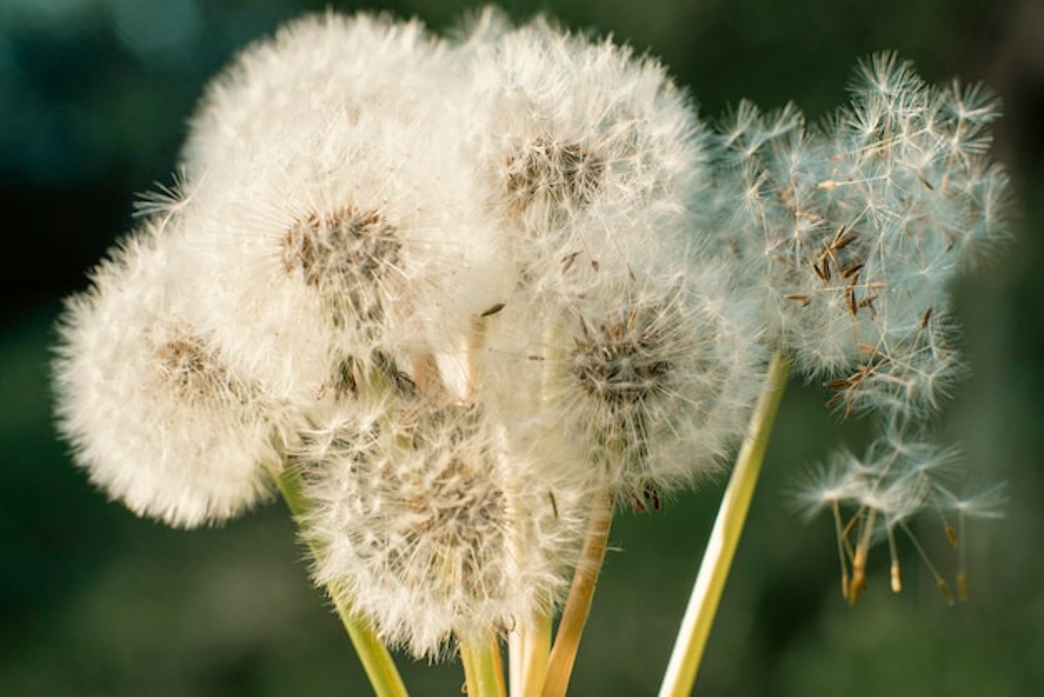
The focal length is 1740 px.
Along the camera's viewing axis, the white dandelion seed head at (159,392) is 25.3 centimeters out.
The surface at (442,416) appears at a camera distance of 23.4 centimeters.
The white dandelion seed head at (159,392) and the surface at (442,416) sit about 4.6 centimeters from each other.
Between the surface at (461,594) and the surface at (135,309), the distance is 6.6 centimeters.
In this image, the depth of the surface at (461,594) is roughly 23.3 centimeters.
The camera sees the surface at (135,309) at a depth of 25.7 centimeters.
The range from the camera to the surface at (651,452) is 24.0 centimeters.
